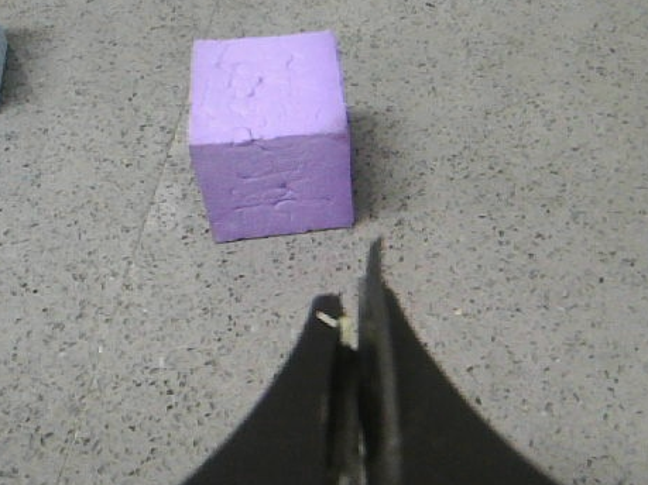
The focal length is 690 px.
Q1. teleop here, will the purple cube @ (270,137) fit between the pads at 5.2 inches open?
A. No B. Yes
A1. B

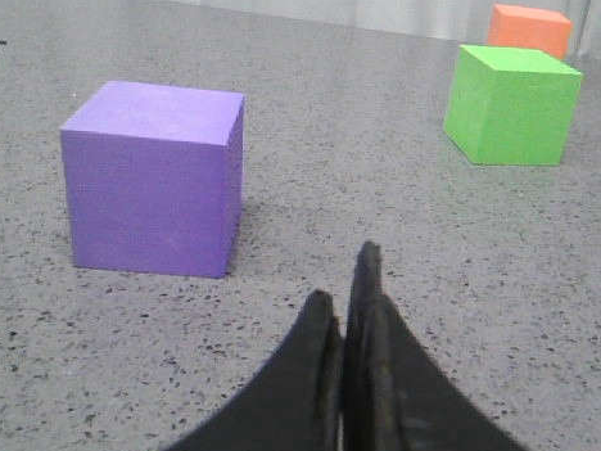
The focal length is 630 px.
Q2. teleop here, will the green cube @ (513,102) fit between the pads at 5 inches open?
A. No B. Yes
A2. B

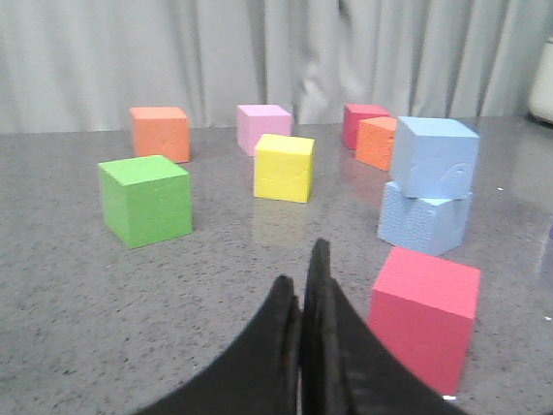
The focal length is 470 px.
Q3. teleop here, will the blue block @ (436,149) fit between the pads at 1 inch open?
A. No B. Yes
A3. A

